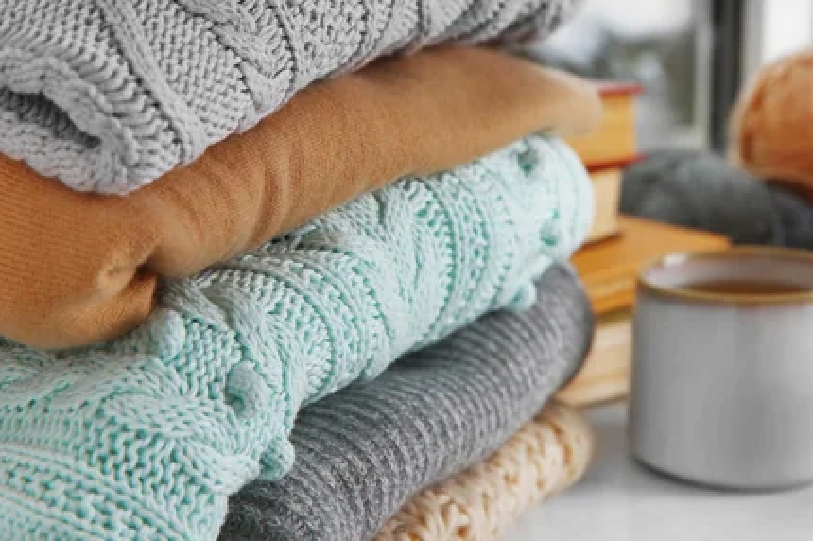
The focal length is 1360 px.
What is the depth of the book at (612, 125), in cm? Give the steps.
Endpoints: (601, 82), (601, 169)
Real span ≈ 3.7 cm
Apparent span = 169 - 82 = 87 px
Depth = focal length * real span / apparent span = 1360 * 3.7 / 87 = 57.8 cm
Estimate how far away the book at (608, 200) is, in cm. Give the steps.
Endpoints: (607, 167), (604, 239)
Real span ≈ 3.1 cm
Apparent span = sqrt((607 - 604)^2 + (239 - 167)^2) = 72 px
Depth = focal length * real span / apparent span = 1360 * 3.1 / 72 = 58.6 cm
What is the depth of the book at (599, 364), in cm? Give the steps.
Endpoints: (629, 312), (575, 408)
Real span ≈ 4.5 cm
Apparent span = sqrt((629 - 575)^2 + (408 - 312)^2) = 110 px
Depth = focal length * real span / apparent span = 1360 * 4.5 / 110 = 55.6 cm
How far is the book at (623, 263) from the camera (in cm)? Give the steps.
Endpoints: (596, 315), (721, 235)
Real span ≈ 6.2 cm
Apparent span = sqrt((721 - 596)^2 + (315 - 235)^2) = 148 px
Depth = focal length * real span / apparent span = 1360 * 6.2 / 148 = 57.0 cm
